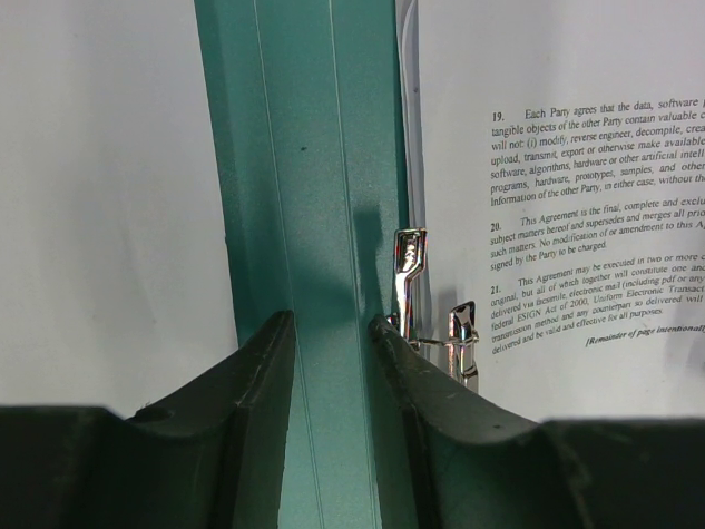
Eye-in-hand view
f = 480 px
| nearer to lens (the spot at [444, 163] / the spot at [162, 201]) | The spot at [162, 201]. |
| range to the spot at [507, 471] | 4.1cm. |
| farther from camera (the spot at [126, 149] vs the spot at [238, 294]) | The spot at [238, 294]. |
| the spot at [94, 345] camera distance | 13.4cm. |
